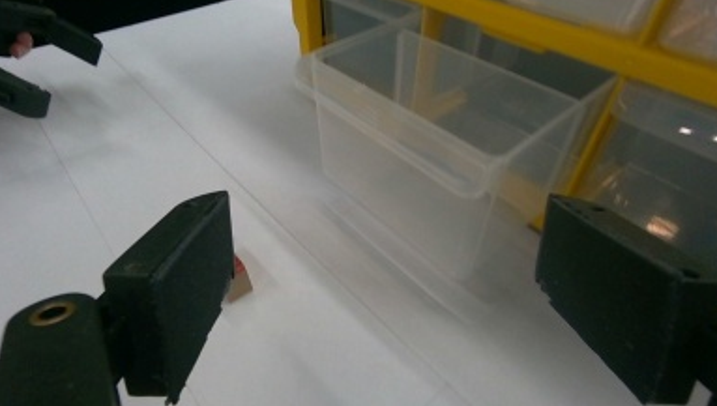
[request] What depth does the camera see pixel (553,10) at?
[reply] 198 mm.
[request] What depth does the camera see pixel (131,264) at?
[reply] 64 mm.
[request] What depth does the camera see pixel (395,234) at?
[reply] 259 mm.
